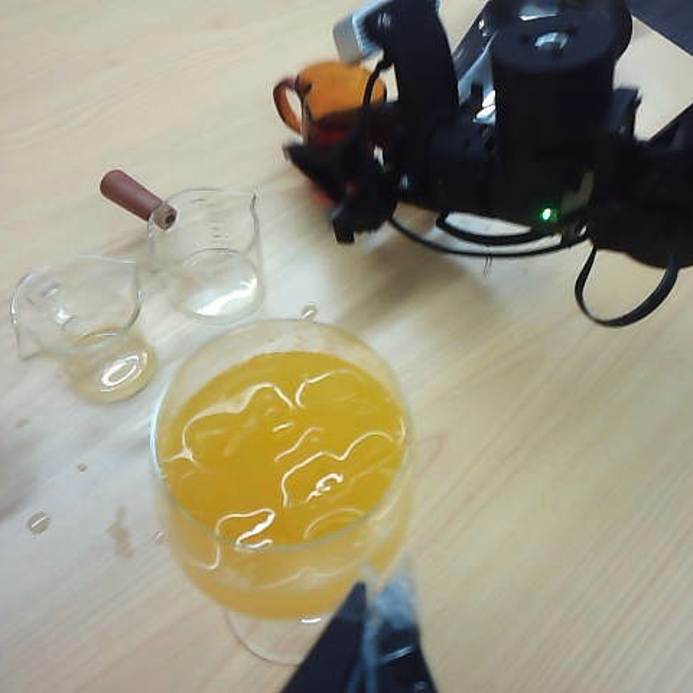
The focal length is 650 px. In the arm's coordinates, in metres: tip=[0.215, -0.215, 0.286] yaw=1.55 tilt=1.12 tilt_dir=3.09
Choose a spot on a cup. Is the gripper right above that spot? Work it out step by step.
Cup: pixel (329, 87)
Spot straight below the gripper: below the picture
Gap right in the picture ≈ -0.053 m
Gap up in the picture ≈ 0.360 m
Picture right, in the arm's axes = (cos(yaw), sin(yaw)) = (cos(1.55), sin(1.55)) = (0.021, 1.000)
Picture up, in the arm's axes = (-sin(yaw), cos(yaw)) = (-1.000, 0.021)
Move = gap right · picture right + gap up · picture up = -0.053 · (0.021, 1.000) + 0.360 · (-1.000, 0.021) = (-0.361, -0.045) m
Target = tip + move = (0.215, -0.215) + (-0.361, -0.045) = (-0.146, -0.260) m
Length of the move = √((-0.361)² + (-0.045)²) = 0.364 m
Lined up (within 0.02 m)? 0.364 ≥ 0.02, so no
